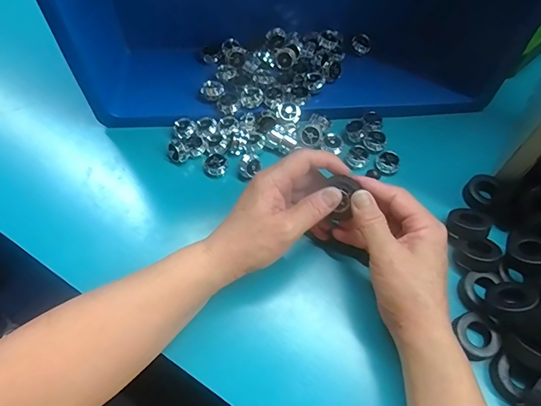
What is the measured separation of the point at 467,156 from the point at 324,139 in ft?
0.847

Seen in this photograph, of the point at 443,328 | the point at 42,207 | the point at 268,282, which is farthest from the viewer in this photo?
the point at 42,207

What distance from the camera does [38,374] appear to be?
0.266m

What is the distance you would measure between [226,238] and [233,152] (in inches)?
5.41

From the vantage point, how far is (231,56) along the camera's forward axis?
472 mm

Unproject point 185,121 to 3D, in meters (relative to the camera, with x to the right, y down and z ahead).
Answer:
(-0.095, -0.092, 0.440)

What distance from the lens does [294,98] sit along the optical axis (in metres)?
0.443

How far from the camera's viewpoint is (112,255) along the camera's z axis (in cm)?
38.2

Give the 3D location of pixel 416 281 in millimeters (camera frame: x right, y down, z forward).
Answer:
(106, 57, 285)

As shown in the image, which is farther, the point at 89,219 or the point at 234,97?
the point at 234,97

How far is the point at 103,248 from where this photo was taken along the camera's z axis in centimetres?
38.7

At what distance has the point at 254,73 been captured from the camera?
1.493 feet

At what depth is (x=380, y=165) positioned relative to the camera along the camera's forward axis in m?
0.427

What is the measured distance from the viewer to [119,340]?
292 mm

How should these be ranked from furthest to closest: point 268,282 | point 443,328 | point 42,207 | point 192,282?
point 42,207
point 268,282
point 192,282
point 443,328

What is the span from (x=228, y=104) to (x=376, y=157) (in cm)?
17.5

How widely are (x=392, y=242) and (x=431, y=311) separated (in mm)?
55

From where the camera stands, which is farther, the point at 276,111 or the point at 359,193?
the point at 276,111

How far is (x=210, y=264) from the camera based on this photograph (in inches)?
12.28

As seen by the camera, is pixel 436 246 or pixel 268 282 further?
pixel 268 282

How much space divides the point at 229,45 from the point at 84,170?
22.2cm

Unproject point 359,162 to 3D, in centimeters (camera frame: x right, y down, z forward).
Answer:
(9.7, -4.4, 42.8)

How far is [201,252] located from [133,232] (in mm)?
111
